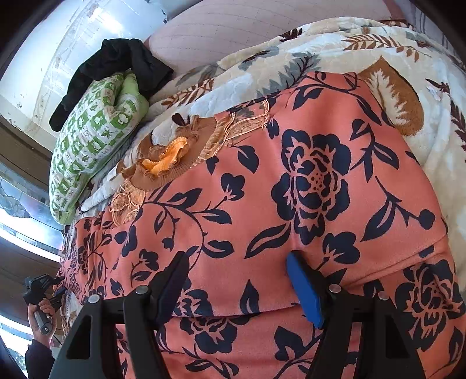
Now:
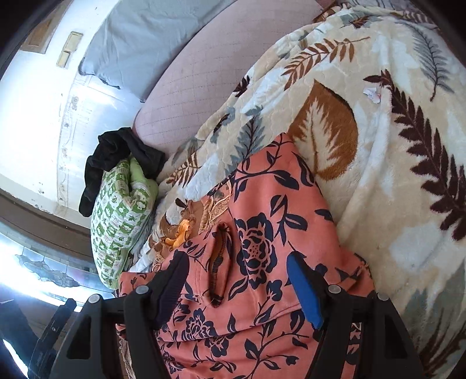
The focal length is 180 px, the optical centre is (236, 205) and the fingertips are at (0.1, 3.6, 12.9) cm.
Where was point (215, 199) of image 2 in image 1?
[238, 117]
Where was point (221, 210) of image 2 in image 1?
[248, 128]
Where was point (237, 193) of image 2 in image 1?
[303, 100]
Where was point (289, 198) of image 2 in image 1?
[373, 129]
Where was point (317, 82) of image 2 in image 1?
[383, 59]
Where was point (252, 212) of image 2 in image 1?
[321, 129]
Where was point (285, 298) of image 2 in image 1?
[369, 257]
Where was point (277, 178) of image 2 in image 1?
[360, 103]
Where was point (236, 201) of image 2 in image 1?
[300, 108]
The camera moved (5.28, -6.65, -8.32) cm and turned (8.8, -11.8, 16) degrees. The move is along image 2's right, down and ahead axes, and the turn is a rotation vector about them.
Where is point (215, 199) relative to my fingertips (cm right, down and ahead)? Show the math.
Same point in image 1: (238, 117)
Lens distortion: too large to triangulate
Depth by eye ≈ 29.3 cm
Right of the camera = (x - centre x) * depth / focal length = (215 - 236) * 29.3 / 180 = -3.4 cm
Down from the camera = (y - centre y) * depth / focal length = (199 - 205) * 29.3 / 180 = -1.0 cm
Offset = (right, down, depth) - fingertips = (-3.4, -1.0, 29.3) - (0.1, 3.6, 12.9) = (-3.5, -4.6, 16.4) cm
Is that point where the fingertips would close? no
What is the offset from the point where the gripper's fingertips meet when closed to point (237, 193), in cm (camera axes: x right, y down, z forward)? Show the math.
Same point in image 1: (303, 100)
Lens distortion: too large to triangulate
Depth by eye ≈ 20.3 cm
Right of the camera = (x - centre x) * depth / focal length = (237 - 236) * 20.3 / 180 = 0.1 cm
Down from the camera = (y - centre y) * depth / focal length = (193 - 205) * 20.3 / 180 = -1.4 cm
Offset = (right, down, depth) - fingertips = (0.1, -1.4, 20.3) - (0.1, 3.6, 12.9) = (0.0, -5.0, 7.4) cm
Is that point where the fingertips would close? no
